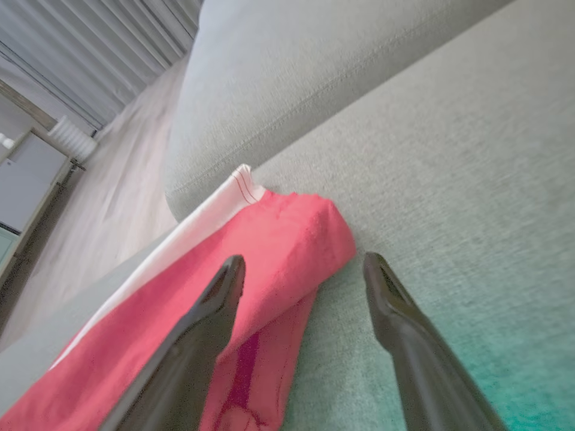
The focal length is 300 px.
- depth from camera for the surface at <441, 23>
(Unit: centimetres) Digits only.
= 35
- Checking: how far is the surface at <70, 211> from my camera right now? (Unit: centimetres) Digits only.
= 218
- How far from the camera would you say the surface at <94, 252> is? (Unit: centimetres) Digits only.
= 145
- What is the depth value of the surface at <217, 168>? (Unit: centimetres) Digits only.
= 43
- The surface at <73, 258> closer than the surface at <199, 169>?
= no
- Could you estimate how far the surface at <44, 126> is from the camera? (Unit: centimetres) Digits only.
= 269
